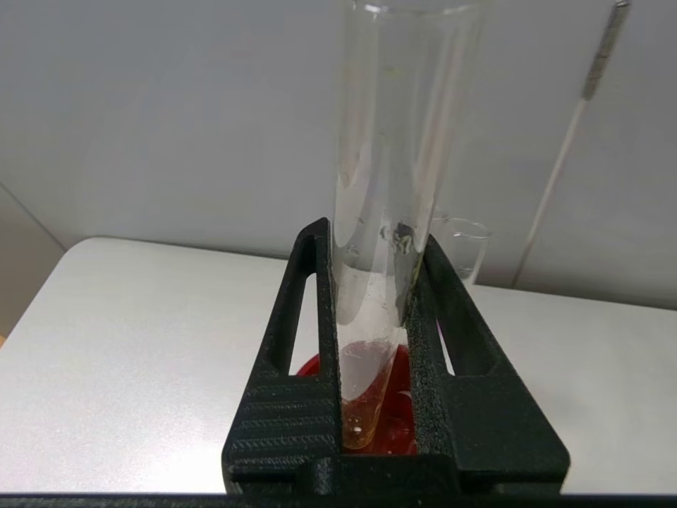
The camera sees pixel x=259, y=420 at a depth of 7.4 cm.
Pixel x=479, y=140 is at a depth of 24.9 cm.
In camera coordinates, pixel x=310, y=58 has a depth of 22.7 cm.
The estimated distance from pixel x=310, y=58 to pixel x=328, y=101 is 2.6 cm.
